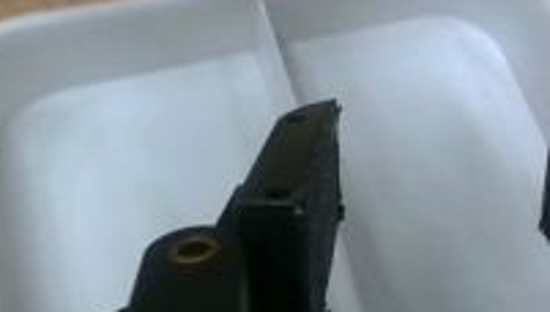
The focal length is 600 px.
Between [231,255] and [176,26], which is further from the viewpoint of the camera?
[176,26]

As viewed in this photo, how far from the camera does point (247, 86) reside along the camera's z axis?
17.4 centimetres

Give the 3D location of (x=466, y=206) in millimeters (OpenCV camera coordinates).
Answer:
(54, 14, 162)

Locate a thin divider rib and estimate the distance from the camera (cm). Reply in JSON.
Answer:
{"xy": [277, 56], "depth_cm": 16.2}

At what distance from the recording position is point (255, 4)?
163mm

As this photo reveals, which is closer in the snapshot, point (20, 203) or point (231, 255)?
point (231, 255)

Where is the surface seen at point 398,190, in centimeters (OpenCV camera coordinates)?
(3.4, 1.0, 16.3)

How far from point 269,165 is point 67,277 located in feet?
0.295

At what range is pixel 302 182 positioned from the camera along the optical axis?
3.09 inches

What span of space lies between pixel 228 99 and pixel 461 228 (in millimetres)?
74

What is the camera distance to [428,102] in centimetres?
17.3

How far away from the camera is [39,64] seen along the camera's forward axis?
0.161 meters

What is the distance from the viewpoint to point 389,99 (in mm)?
173

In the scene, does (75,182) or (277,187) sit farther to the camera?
(75,182)

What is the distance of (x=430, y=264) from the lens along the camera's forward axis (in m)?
0.156

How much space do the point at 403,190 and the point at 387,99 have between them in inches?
1.11

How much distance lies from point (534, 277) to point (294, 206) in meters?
0.110

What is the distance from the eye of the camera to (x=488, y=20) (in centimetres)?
17.8
